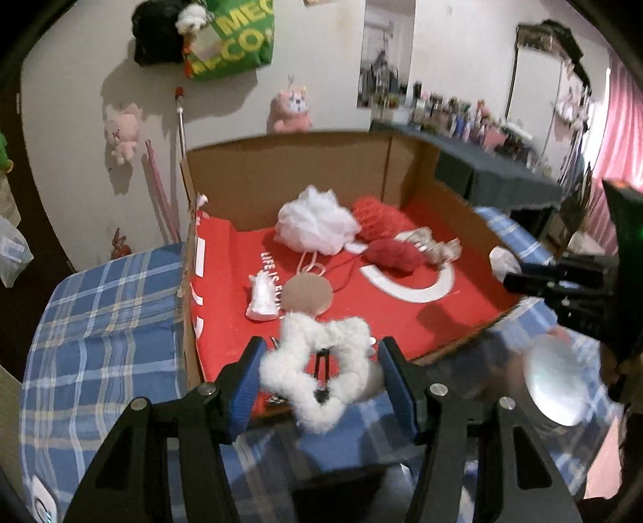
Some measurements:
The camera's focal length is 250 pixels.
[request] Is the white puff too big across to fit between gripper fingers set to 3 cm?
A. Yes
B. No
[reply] A
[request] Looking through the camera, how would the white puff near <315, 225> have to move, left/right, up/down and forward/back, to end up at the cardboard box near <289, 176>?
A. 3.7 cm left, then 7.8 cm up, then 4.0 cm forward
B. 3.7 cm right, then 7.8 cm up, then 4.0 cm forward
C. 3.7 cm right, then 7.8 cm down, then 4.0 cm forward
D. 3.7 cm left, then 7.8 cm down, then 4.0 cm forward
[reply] A
